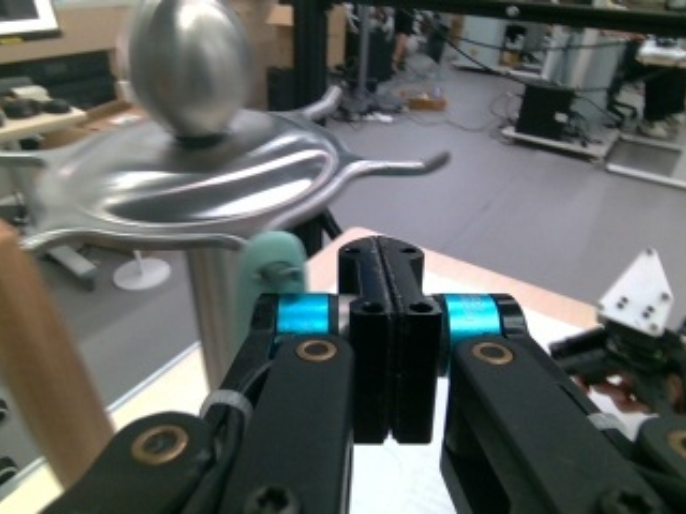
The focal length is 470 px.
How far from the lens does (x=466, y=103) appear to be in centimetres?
398.2

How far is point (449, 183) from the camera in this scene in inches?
104.60

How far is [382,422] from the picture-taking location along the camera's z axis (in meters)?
0.09

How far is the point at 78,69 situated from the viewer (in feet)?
7.41

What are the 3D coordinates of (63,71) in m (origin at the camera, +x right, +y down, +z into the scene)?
(-1.362, -0.903, 2.203)

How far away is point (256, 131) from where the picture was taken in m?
0.13

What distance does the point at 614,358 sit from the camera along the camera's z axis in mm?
443

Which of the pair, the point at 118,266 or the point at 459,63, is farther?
the point at 459,63

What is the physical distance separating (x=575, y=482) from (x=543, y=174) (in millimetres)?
3091

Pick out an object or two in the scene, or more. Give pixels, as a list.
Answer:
- wooden handle (22, 343)
- hook (393, 168)

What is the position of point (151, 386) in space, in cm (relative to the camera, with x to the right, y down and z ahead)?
(-23.7, 16.0, 56.7)

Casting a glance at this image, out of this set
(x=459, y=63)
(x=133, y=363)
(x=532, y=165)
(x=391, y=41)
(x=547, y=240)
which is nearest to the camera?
(x=133, y=363)

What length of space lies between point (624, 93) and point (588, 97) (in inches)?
29.94

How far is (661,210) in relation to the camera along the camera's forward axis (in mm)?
2503

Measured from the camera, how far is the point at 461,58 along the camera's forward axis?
15.895 ft

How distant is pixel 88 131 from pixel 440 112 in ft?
9.49

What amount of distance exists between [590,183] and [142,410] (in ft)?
9.49

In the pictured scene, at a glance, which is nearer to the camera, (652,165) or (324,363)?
(324,363)
